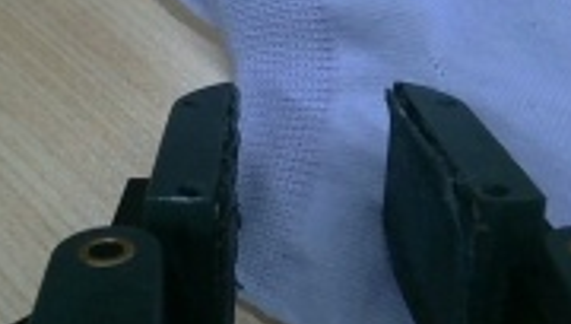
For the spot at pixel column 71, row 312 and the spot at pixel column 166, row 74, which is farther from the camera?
The spot at pixel column 166, row 74 is further away.
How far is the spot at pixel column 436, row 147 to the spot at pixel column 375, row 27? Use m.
About 0.024 metres.
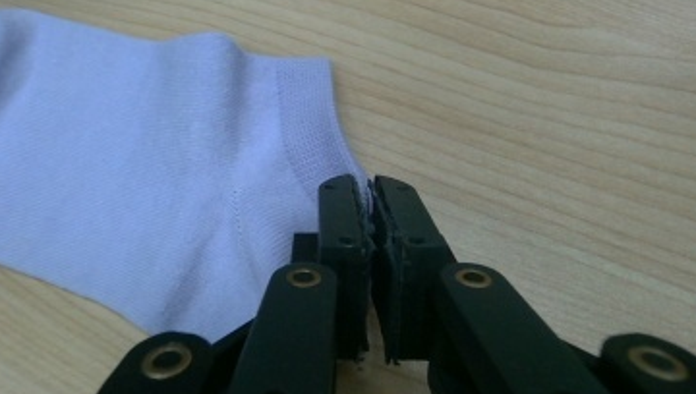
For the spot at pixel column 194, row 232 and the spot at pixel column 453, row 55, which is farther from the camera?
The spot at pixel column 453, row 55 is further away.
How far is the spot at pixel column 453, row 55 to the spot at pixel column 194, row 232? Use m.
About 0.096 metres.
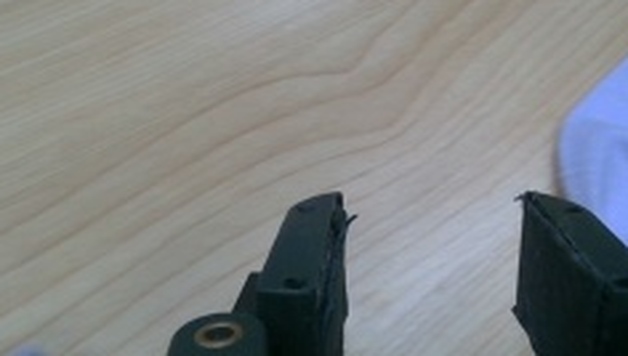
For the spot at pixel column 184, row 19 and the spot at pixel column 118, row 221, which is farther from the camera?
The spot at pixel column 184, row 19 is further away.
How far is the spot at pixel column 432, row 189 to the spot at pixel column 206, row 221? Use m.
About 0.064 metres.
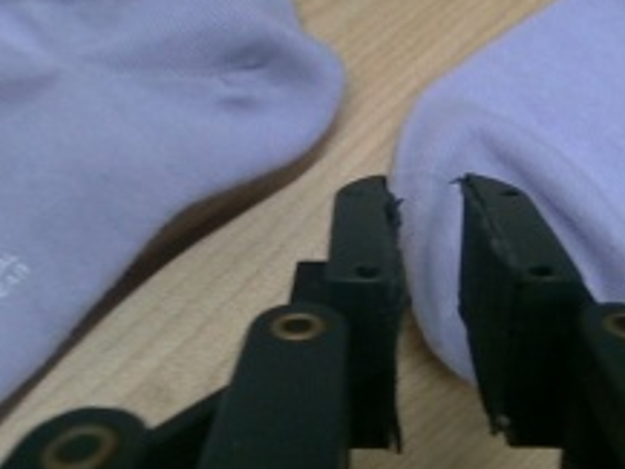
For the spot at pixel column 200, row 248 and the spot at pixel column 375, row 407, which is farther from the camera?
The spot at pixel column 200, row 248 is further away.
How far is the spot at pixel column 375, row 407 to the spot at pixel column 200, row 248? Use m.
About 0.060 metres.
